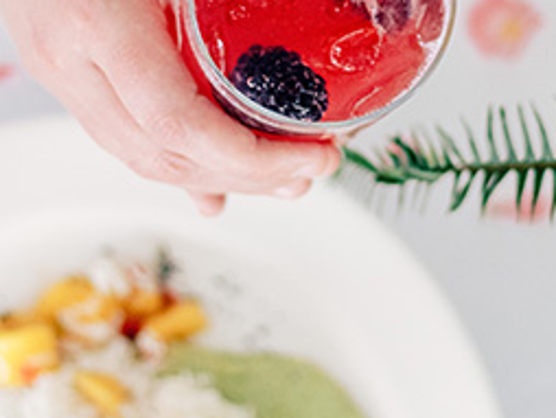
What's the depth to the blackberry at (281, 82)? Give it in inches.
Answer:
~18.2 in
From the camera, how far is the floral confetti at (502, 25)? Give it in inches.
Answer:
~27.0 in
Distance of point (351, 368) from the lens? Give it in inches.
Answer:
~26.1 in
What depth would a depth sensor at the camera report for point (513, 204)? Give it in inches.
Answer:
~26.7 in
